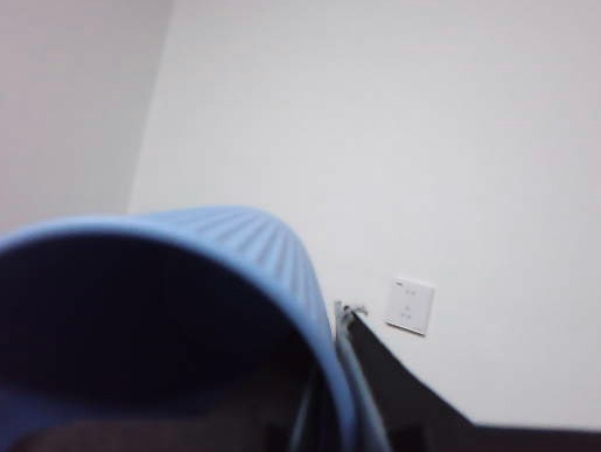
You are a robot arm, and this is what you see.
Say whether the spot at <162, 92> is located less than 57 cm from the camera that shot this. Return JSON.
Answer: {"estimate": false}
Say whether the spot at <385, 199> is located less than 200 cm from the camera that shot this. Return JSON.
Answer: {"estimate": true}
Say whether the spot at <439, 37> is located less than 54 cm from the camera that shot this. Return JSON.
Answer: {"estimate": false}
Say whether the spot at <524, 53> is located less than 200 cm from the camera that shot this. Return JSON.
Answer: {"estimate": true}
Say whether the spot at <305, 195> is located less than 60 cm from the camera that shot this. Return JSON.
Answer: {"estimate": false}
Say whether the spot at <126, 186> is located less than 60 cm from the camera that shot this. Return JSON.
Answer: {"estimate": false}
